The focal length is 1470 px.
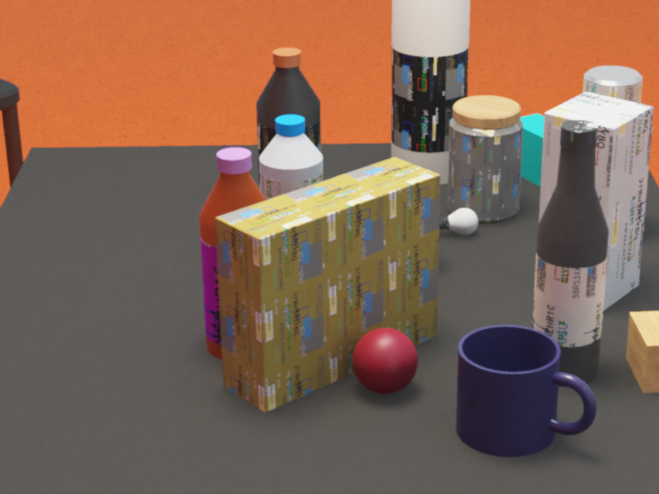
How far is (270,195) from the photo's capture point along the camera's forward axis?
1.517 m

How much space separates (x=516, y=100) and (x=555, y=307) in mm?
2651

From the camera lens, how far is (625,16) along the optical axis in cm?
455.1

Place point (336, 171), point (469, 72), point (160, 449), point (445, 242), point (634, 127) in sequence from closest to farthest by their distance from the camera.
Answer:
point (160, 449), point (634, 127), point (445, 242), point (336, 171), point (469, 72)

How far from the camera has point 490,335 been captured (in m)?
1.220

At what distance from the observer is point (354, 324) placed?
1.285 meters

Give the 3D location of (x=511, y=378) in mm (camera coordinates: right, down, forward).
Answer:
(143, 103, 1149)

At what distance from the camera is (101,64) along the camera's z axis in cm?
417.4

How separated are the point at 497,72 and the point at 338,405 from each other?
2.911 metres

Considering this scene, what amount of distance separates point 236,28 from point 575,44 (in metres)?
1.024

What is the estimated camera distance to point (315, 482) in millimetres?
1150

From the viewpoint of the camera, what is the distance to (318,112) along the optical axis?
1.572 meters

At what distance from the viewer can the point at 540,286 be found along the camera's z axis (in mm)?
1256

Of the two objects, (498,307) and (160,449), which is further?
(498,307)

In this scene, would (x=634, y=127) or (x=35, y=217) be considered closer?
(x=634, y=127)

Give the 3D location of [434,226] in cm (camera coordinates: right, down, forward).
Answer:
(9.4, -1.8, 131.5)

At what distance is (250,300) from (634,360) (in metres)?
0.349
